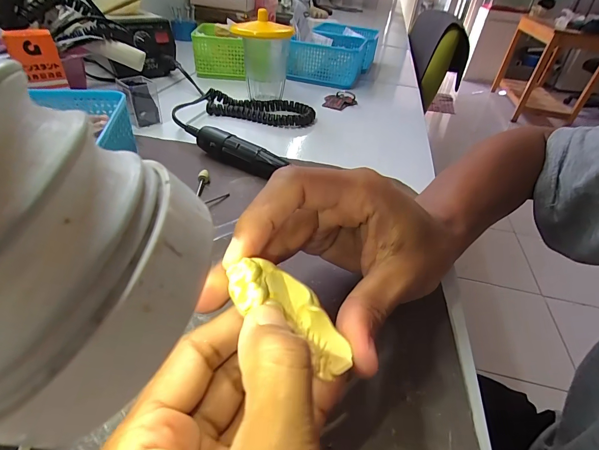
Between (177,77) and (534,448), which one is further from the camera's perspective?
(177,77)

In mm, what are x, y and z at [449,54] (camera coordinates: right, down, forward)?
(429, -490, 948)

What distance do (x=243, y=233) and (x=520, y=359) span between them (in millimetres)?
1247

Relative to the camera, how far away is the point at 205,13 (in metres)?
0.873

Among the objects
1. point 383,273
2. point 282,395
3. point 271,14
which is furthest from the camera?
point 271,14

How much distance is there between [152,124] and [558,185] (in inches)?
17.33

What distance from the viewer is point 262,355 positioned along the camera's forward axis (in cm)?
9.2

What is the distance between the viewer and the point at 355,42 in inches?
25.30

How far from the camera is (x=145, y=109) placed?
0.405 meters

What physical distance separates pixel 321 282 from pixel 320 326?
0.312 feet

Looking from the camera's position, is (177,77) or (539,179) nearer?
(539,179)

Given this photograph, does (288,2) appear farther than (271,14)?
Yes

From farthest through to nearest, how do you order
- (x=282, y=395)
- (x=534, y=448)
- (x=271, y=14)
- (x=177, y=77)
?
1. (x=271, y=14)
2. (x=177, y=77)
3. (x=534, y=448)
4. (x=282, y=395)

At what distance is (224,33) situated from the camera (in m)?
0.585

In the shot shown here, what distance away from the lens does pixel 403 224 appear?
0.538 feet

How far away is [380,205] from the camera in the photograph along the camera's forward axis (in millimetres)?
157

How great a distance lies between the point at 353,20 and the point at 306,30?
4.221 feet

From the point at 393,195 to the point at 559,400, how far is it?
3.926 feet

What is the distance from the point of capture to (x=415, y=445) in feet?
0.508

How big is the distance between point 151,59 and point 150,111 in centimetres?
17.8

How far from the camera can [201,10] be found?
86.5 centimetres

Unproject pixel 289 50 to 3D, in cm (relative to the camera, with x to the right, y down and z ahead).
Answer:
(-1.7, -29.6, 56.1)

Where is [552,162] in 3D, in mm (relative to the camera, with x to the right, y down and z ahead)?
(234, -58, 306)
